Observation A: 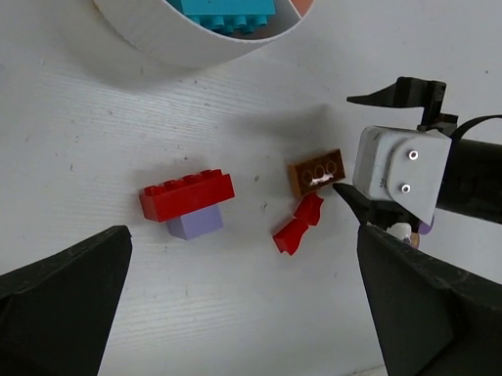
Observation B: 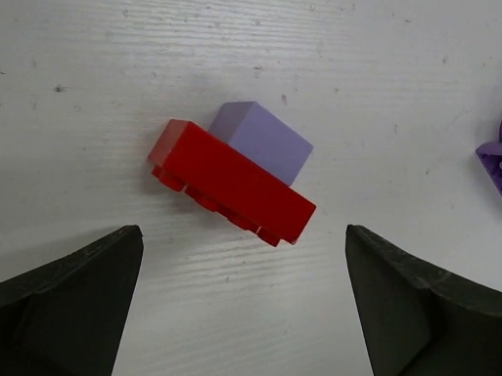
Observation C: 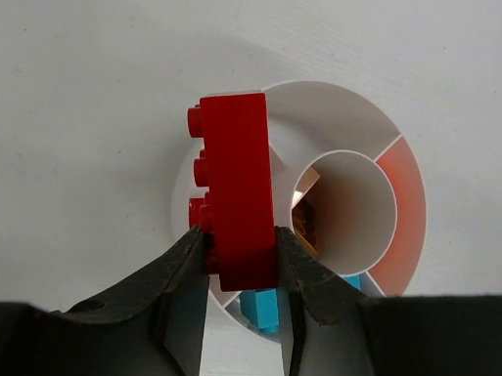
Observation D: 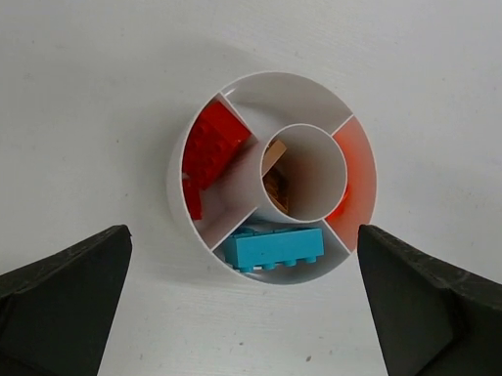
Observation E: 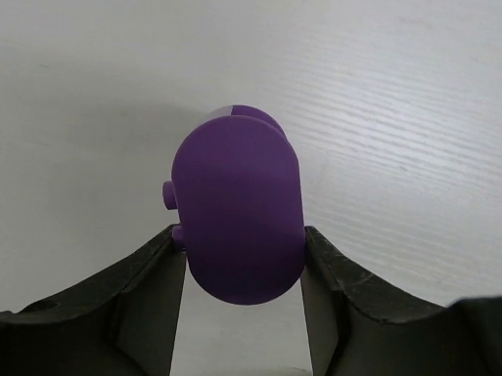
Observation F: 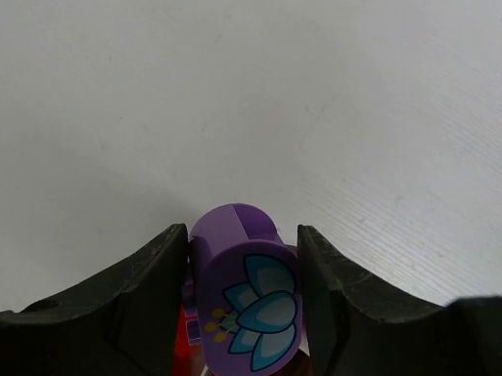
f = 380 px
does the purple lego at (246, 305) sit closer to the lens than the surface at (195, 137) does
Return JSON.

{"value": true}

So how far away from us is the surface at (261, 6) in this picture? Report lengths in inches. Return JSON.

{"value_in": 12.6}

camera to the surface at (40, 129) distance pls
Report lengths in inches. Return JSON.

{"value_in": 12.3}

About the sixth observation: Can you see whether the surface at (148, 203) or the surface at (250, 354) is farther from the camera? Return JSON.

{"value": "surface at (148, 203)"}

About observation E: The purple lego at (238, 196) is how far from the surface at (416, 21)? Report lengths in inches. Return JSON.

{"value_in": 6.0}

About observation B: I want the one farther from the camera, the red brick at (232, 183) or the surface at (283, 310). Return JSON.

{"value": "surface at (283, 310)"}

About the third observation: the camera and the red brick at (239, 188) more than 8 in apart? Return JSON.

{"value": false}

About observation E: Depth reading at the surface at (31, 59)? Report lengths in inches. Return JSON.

{"value_in": 7.9}

